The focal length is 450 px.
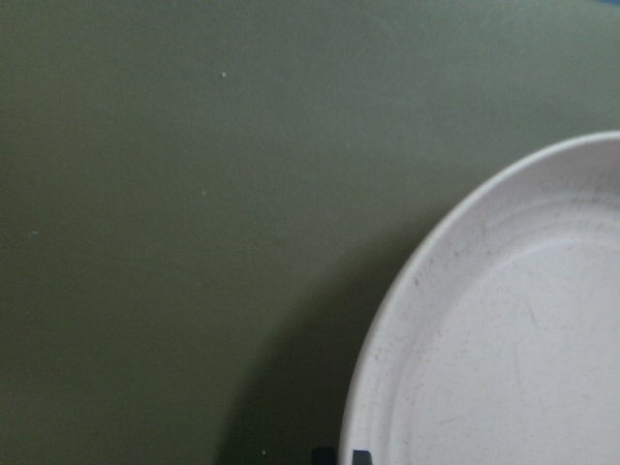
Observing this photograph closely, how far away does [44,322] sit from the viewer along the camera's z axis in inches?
6.34

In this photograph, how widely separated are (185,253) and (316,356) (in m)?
0.065

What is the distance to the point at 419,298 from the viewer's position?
0.172 m

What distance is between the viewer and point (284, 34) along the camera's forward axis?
0.559ft

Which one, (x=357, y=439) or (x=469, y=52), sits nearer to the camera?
(x=357, y=439)

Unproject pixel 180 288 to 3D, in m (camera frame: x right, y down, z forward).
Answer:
(-0.048, 0.020, 0.168)

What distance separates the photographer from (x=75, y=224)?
0.161 m

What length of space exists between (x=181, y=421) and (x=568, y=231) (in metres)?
0.175

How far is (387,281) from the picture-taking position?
0.596 feet

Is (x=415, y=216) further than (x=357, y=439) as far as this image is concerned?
Yes

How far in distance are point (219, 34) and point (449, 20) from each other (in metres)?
0.091

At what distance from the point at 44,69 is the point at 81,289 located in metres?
0.079

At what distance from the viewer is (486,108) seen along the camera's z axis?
18.6cm

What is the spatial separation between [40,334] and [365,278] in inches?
4.79

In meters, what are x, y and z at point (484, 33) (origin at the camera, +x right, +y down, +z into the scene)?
(0.071, -0.082, 0.184)

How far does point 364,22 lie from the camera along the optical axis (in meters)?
0.175

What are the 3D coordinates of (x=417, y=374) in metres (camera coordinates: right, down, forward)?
(0.041, 0.054, 0.174)

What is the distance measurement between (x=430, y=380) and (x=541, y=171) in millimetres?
93

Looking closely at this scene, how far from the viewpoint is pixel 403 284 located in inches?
6.61

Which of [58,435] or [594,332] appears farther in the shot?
[594,332]

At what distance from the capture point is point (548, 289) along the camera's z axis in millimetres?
188
